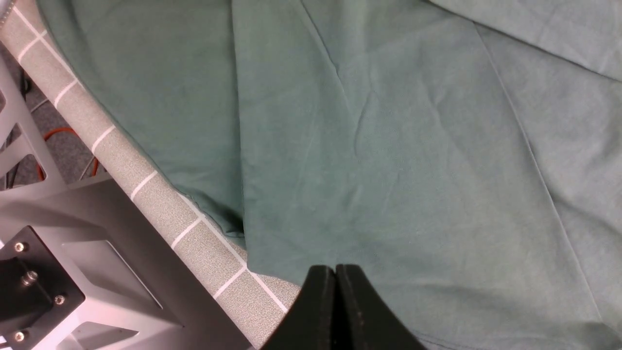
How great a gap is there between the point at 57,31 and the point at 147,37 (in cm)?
7.5

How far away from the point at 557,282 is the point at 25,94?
50.5 cm

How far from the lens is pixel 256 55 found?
0.32 metres

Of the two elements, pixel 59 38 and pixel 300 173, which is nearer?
pixel 300 173

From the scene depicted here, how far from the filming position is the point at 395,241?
0.30 metres

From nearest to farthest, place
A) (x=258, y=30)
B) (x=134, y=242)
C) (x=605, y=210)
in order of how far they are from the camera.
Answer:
(x=605, y=210) < (x=258, y=30) < (x=134, y=242)

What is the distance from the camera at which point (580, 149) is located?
0.29 meters

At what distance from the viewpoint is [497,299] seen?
0.29 meters

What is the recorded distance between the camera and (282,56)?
322 mm

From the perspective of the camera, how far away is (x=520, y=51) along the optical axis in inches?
11.95

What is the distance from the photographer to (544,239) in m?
0.29

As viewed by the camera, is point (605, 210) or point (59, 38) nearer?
point (605, 210)

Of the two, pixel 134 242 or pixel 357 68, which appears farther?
pixel 134 242

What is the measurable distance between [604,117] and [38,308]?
410mm

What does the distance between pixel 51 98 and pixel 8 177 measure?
0.22 m

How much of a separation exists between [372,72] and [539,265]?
173mm

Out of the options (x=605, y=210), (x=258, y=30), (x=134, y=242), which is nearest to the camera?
(x=605, y=210)

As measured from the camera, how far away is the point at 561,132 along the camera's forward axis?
0.30 m

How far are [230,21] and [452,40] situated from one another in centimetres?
16.2

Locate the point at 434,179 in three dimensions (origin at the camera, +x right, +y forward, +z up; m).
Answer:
(0.078, 0.304, 0.002)

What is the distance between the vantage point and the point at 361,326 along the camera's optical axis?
8.3 cm

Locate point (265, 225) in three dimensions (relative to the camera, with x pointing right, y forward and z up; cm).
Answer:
(-3.7, 30.0, -2.9)

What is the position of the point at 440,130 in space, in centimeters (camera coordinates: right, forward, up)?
(8.3, 30.5, 3.6)
